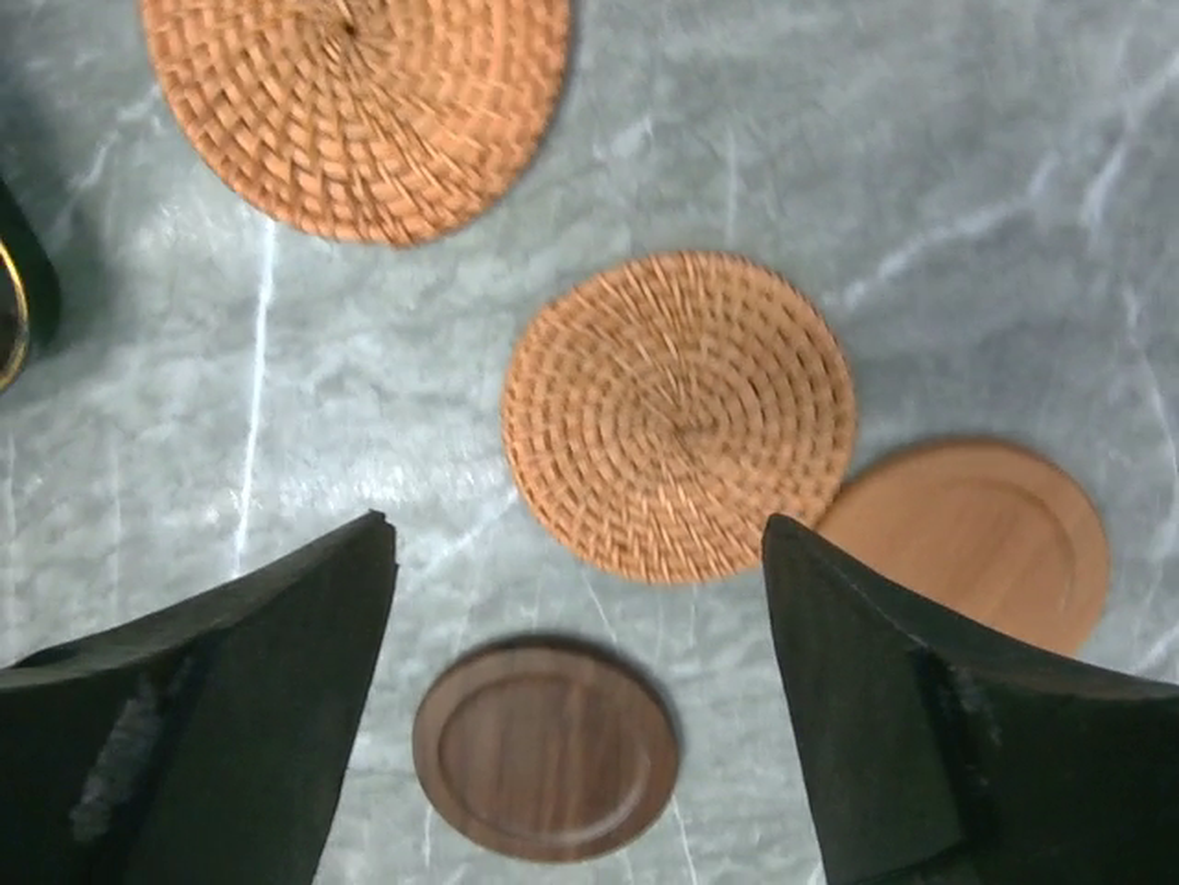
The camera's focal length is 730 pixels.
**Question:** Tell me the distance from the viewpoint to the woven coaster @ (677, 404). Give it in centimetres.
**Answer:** Looks like 20.2 cm.

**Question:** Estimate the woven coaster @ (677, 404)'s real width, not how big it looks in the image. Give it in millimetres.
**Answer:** Somewhere near 98 mm.

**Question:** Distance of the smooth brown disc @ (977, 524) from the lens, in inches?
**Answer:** The smooth brown disc @ (977, 524) sits about 8.2 in away.

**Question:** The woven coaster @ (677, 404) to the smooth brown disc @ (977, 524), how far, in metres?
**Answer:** Around 0.095 m.

